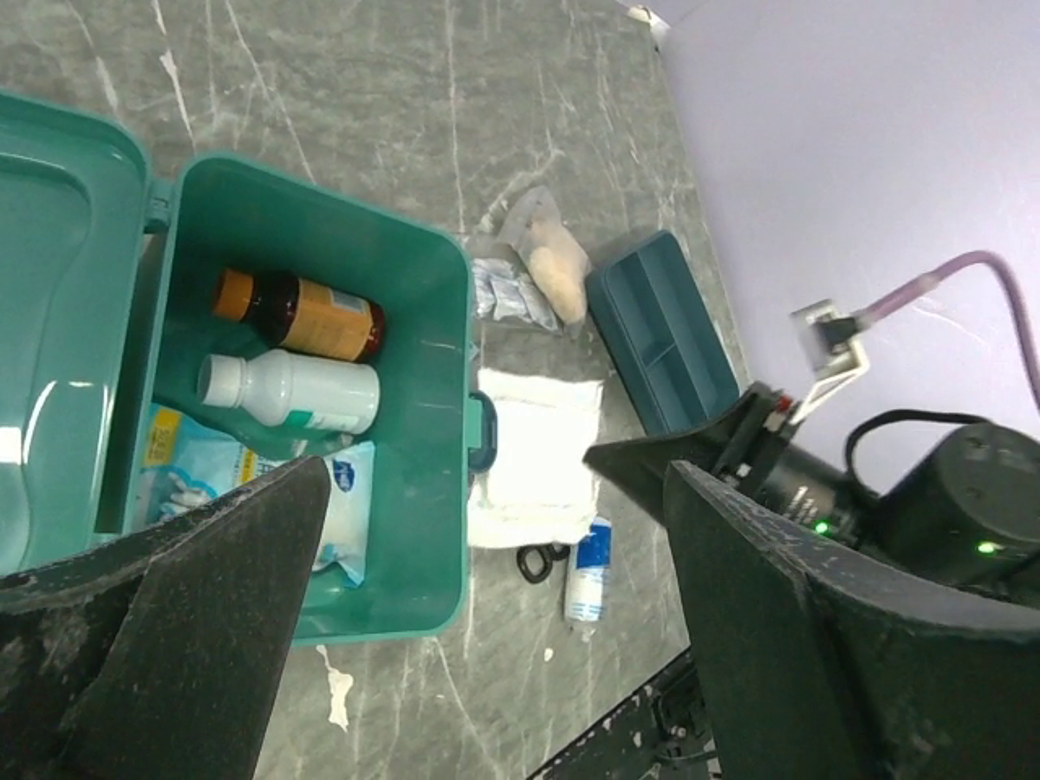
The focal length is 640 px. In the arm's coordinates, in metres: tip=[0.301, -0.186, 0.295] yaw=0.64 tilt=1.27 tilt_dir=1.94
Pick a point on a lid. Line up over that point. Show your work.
Lid: at (73, 171)
Spot straight below the gripper: (196, 538)
Offset right in the picture ~ -0.095 m
Offset up in the picture ~ 0.140 m
Picture right, in the arm's axes = (cos(yaw), sin(yaw)) = (cos(0.64), sin(0.64)) = (0.802, 0.597)
Picture up, in the arm's axes = (-sin(yaw), cos(yaw)) = (-0.597, 0.802)
Move = offset right * picture right + offset up * picture up = -0.095 * (0.802, 0.597) + 0.140 * (-0.597, 0.802) = (-0.160, 0.056) m
New position = tip + move = (0.301, -0.186) + (-0.160, 0.056) = (0.141, -0.130) m
Distance to move = sqrt((-0.160)**2 + 0.056**2) = 0.170 m
Lined up before the move (within 0.02 m)? 0.170 >= 0.02, so no
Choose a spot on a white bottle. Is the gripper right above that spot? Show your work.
White bottle: at (301, 390)
Spot straight below the gripper: (196, 538)
Offset right in the picture ~ 0.032 m
Offset up in the picture ~ 0.083 m
Picture right, in the arm's axes = (cos(yaw), sin(yaw)) = (cos(0.64), sin(0.64)) = (0.802, 0.597)
Picture up, in the arm's axes = (-sin(yaw), cos(yaw)) = (-0.597, 0.802)
Move = offset right * picture right + offset up * picture up = 0.032 * (0.802, 0.597) + 0.083 * (-0.597, 0.802) = (-0.024, 0.086) m
New position = tip + move = (0.301, -0.186) + (-0.024, 0.086) = (0.277, -0.100) m
Distance to move = sqrt((-0.024)**2 + 0.086**2) = 0.089 m
Lined up (within 0.02 m)? 0.089 >= 0.02, so no
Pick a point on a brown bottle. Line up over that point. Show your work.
Brown bottle: at (301, 316)
Spot straight below the gripper: (196, 538)
Offset right in the picture ~ 0.028 m
Offset up in the picture ~ 0.129 m
Picture right, in the arm's axes = (cos(yaw), sin(yaw)) = (cos(0.64), sin(0.64)) = (0.802, 0.597)
Picture up, in the arm's axes = (-sin(yaw), cos(yaw)) = (-0.597, 0.802)
Move = offset right * picture right + offset up * picture up = 0.028 * (0.802, 0.597) + 0.129 * (-0.597, 0.802) = (-0.055, 0.120) m
New position = tip + move = (0.301, -0.186) + (-0.055, 0.120) = (0.246, -0.066) m
Distance to move = sqrt((-0.055)**2 + 0.120**2) = 0.132 m
Lined up before the move (within 0.02 m)? 0.132 >= 0.02, so no
